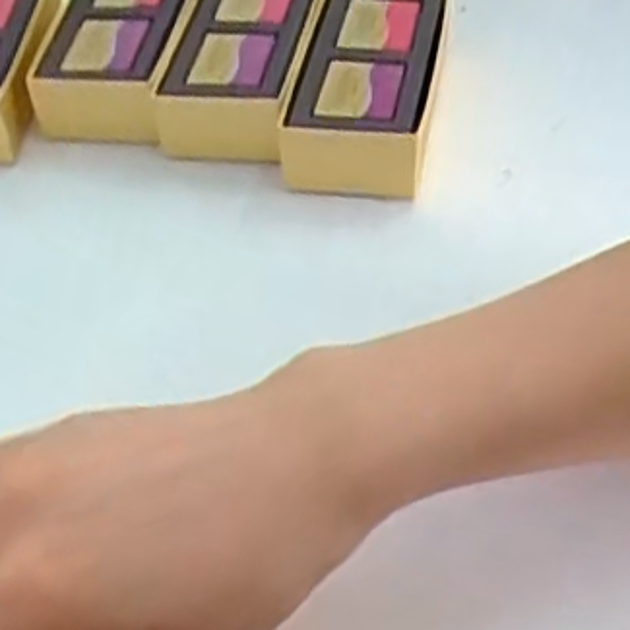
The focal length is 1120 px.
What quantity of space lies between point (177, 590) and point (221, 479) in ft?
0.09

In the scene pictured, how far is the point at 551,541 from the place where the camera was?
0.34m

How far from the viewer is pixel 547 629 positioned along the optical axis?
320mm

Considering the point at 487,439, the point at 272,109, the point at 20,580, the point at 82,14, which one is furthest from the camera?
the point at 82,14

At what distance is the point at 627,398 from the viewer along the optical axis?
1.003ft

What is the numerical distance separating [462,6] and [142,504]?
38.8cm

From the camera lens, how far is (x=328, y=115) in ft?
1.49

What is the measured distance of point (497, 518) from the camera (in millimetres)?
345

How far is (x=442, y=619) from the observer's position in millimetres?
320

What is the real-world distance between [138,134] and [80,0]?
79 millimetres

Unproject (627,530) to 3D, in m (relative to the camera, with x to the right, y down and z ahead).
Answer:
(0.096, 0.067, 0.344)

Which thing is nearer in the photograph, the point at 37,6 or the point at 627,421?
the point at 627,421

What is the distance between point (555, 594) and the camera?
32.9cm

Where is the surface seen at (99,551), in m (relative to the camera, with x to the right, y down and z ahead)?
(-0.048, 0.053, 0.247)

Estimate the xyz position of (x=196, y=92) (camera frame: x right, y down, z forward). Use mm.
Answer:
(-48, -91, 467)

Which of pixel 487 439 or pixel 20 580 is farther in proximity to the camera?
pixel 487 439

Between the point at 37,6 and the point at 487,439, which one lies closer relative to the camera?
the point at 487,439

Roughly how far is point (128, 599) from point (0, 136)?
0.29 m

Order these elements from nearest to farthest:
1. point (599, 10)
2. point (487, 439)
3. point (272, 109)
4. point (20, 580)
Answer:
point (20, 580), point (487, 439), point (272, 109), point (599, 10)

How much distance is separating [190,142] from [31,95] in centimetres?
7.1

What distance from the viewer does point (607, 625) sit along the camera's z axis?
1.053 feet

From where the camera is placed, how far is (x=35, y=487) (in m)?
0.26
